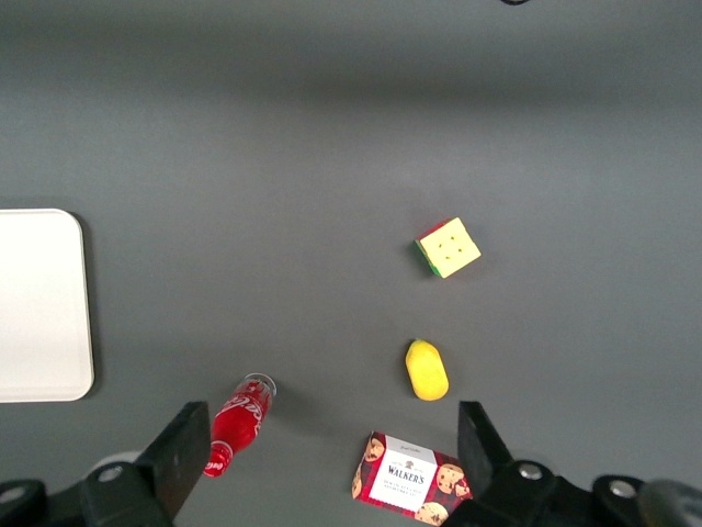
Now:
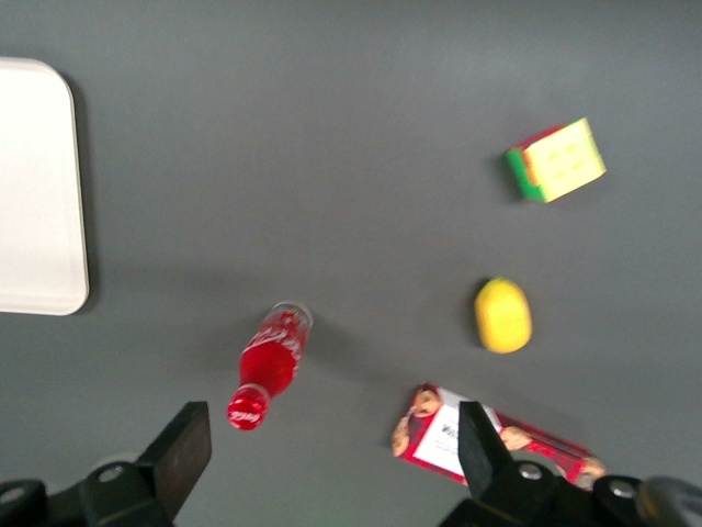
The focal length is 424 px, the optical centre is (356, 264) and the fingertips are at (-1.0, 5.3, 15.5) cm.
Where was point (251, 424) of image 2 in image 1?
[218, 471]
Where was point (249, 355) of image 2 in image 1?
[219, 418]
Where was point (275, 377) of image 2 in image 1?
[239, 435]
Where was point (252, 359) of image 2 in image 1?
[221, 422]
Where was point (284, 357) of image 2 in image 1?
[247, 418]
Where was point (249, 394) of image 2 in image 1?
[216, 448]
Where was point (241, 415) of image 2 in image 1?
[210, 465]
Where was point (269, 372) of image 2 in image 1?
[233, 431]
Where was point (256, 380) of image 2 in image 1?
[222, 437]
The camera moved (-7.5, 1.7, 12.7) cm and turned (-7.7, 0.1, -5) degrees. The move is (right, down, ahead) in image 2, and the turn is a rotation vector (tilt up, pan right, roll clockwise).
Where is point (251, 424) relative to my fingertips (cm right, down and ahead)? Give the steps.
Same point in image 1: (218, 471)
Lens distortion: small
With the camera's turn undone = (218, 471) rotated by (7.7, -0.1, 5) degrees = (210, 393)
Disparity in x = 210 − 251 = -41 px
Pixels from centre = 210 − 356 = -146 px
Depth = (focal length × move right − pixels from centre × move ahead) / disparity = (424 × (-7.5) − (-146) × 12.7) / (-41) = (-3180 − (-1854.2)) / (-41) = -1325.8 / (-41) = 32.3 cm
Right of the camera = (x − centre x) × depth / focal length = (251 − 356) × 32.3 / 424 = -8.0 cm
Down from the camera = (y − centre y) × depth / focal length = (424 − 264) × 32.3 / 424 = 12.2 cm
Offset = (right, down, depth) − fingertips = (-8.0, 12.2, 32.3) − (-1.0, 5.3, 15.5) = (-7.0, 6.9, 16.8) cm
Between the fingers? no
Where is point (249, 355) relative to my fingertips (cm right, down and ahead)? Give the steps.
Same point in image 1: (219, 418)
Lens distortion: small
With the camera's turn undone = (219, 418) rotated by (7.7, -0.1, 5) degrees = (213, 344)
Disparity in x = 213 − 249 = -36 px
Pixels from centre = 213 − 356 = -143 px
Depth = (focal length × move right − pixels from centre × move ahead) / disparity = (424 × (-7.5) − (-143) × 12.7) / (-36) = (-3180 − (-1816.1)) / (-36) = -1363.9 / (-36) = 37.9 cm
Right of the camera = (x − centre x) × depth / focal length = (249 − 356) × 37.9 / 424 = -9.6 cm
Down from the camera = (y − centre y) × depth / focal length = (355 − 264) × 37.9 / 424 = 8.1 cm
Offset = (right, down, depth) − fingertips = (-9.6, 8.1, 37.9) − (-1.0, 5.3, 15.5) = (-8.6, 2.8, 22.4) cm
Between the fingers? no
